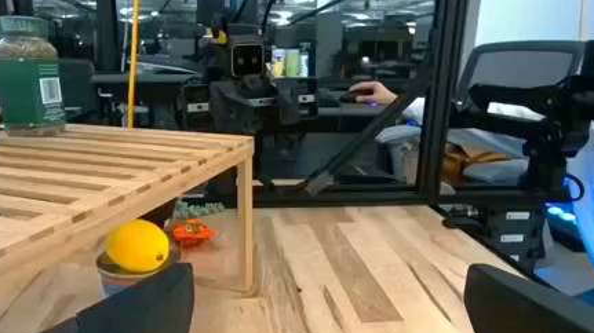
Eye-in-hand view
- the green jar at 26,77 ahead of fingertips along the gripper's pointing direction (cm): 32.7
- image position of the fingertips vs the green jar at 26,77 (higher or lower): lower
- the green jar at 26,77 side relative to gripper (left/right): left
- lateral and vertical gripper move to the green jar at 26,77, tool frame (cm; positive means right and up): [-24.3, 2.9]
